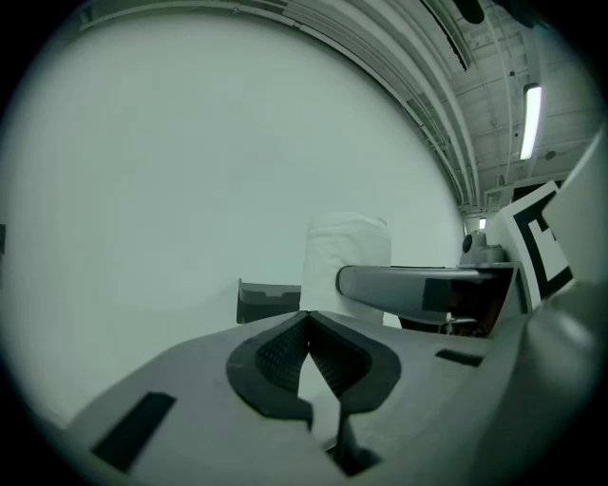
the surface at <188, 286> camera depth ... 22.1 cm
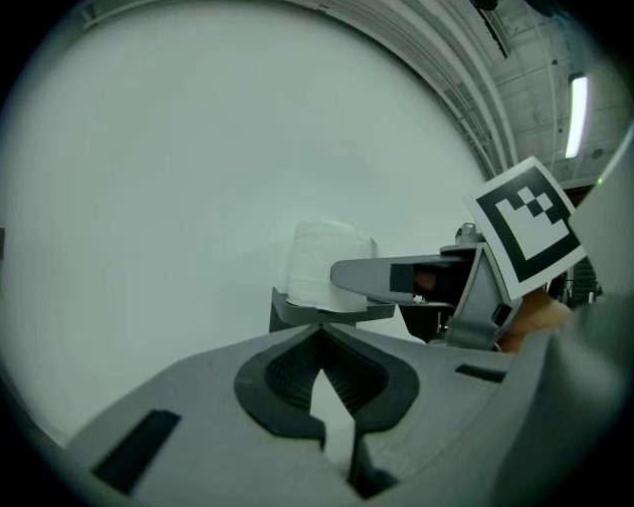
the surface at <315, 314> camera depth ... 15.0 cm
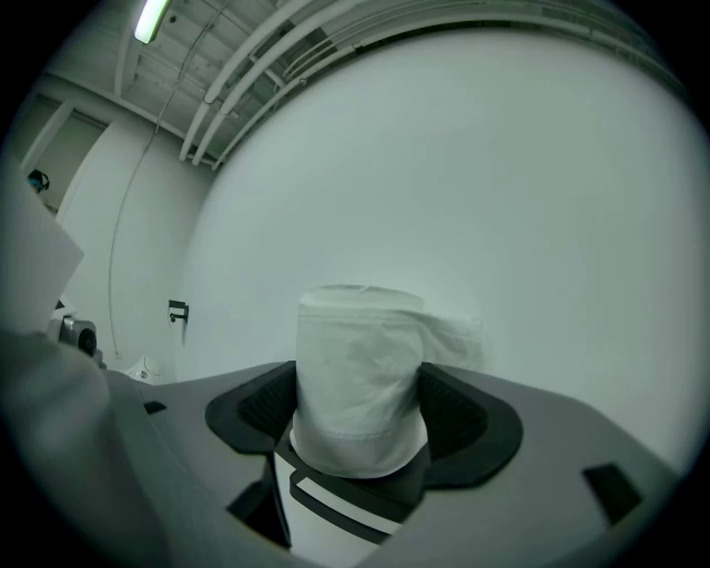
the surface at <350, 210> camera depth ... 21.2 cm
